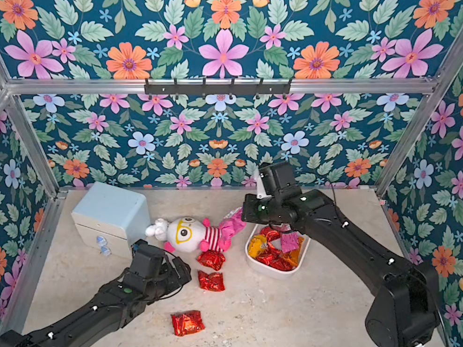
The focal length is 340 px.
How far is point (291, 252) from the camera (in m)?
1.00
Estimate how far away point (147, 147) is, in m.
1.14
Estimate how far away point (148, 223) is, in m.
1.07
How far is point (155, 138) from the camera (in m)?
1.11
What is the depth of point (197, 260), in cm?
102.7
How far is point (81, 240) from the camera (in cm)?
105.8
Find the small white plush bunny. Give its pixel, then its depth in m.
(158, 229), 1.056 m
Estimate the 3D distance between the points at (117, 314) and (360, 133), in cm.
93.6
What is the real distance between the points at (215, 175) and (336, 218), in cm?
67.7
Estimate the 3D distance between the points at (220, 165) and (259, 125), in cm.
19.5
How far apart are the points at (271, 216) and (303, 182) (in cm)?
56.8
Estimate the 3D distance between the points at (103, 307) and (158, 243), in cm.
49.1
